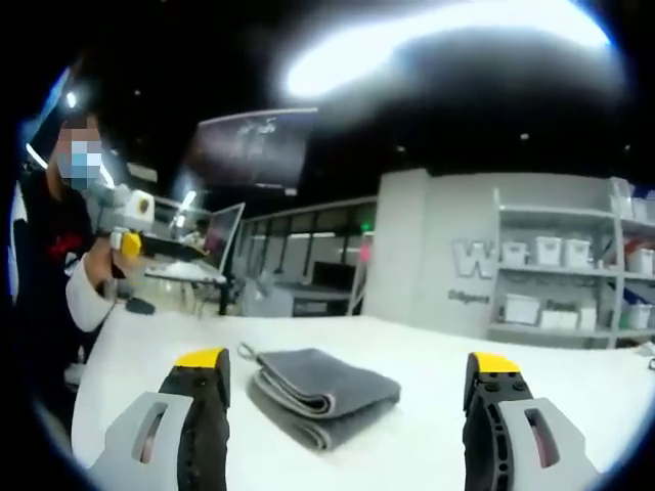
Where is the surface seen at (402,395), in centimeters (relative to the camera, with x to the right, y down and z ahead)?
(11.3, 26.2, 32.3)

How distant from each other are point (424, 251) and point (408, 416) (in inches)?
104.86

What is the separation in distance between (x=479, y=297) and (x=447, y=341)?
1872 mm

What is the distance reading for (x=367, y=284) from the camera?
3074 millimetres

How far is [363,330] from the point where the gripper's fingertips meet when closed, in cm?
75.4

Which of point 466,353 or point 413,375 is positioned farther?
point 466,353

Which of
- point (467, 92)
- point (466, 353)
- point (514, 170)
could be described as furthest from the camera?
point (514, 170)

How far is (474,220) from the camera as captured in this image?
7.819 ft

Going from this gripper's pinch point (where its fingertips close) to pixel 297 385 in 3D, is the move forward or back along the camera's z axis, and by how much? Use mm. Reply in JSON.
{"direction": "forward", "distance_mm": 114}

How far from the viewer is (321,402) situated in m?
0.207

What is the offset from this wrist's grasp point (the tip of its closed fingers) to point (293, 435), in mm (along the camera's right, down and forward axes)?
(-70, 166, 60)

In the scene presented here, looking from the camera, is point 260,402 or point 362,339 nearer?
point 260,402

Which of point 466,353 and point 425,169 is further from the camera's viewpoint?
point 425,169

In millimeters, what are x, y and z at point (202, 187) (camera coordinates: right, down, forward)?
(-542, -254, 689)

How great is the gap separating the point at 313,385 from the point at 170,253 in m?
0.338

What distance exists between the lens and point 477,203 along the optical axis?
2.389 m

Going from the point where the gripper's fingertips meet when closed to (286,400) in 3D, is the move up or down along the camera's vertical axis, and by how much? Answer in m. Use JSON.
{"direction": "down", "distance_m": 0.135}

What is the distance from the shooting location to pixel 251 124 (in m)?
0.679

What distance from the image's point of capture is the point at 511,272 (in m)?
1.943

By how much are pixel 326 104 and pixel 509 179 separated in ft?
8.396

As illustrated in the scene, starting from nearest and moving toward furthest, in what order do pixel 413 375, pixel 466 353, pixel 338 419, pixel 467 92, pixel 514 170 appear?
pixel 338 419 < pixel 413 375 < pixel 466 353 < pixel 467 92 < pixel 514 170

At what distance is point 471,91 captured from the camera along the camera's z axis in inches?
58.49

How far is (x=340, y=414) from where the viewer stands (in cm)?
19.3

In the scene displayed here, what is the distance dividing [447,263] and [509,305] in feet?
3.287

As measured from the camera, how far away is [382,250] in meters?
3.039

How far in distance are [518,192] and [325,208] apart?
3.757 meters

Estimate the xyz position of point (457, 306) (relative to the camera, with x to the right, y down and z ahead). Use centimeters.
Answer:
(143.1, 65.8, 232.7)
